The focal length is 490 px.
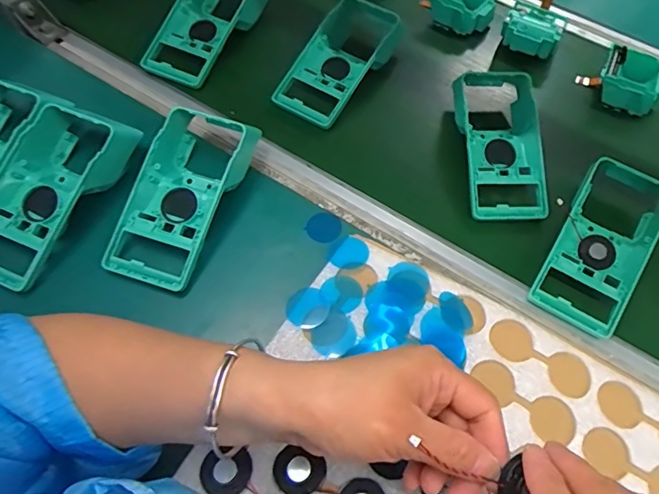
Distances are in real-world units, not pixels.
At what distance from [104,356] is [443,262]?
11.97 inches

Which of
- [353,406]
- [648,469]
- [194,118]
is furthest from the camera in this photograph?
[194,118]

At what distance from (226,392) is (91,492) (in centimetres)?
8.3

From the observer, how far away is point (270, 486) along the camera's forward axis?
0.33 m

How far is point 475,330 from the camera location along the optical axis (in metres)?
0.38

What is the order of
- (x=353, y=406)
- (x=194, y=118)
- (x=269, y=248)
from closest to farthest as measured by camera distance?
(x=353, y=406) < (x=269, y=248) < (x=194, y=118)

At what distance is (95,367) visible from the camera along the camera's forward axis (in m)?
0.29

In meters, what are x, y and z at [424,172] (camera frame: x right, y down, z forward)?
(0.114, -0.089, 0.580)

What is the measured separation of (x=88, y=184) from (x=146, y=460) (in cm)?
26.4

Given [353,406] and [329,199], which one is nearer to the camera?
[353,406]

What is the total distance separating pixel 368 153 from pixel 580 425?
385 mm

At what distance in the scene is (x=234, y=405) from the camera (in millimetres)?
252

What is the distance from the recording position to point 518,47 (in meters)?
0.63

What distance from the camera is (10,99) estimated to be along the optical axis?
56.7 centimetres

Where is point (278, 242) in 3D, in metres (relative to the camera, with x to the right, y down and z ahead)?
(-0.049, -0.005, 0.489)

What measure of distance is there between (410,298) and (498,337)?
0.247 ft

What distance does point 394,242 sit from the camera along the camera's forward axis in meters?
0.49

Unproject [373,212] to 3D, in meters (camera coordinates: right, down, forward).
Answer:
(0.046, -0.036, 0.511)

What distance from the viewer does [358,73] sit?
0.58m

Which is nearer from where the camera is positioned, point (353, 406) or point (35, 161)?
point (353, 406)

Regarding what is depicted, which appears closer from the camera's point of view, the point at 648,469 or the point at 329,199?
the point at 648,469

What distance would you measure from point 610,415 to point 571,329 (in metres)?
0.10

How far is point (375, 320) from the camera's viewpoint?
375mm
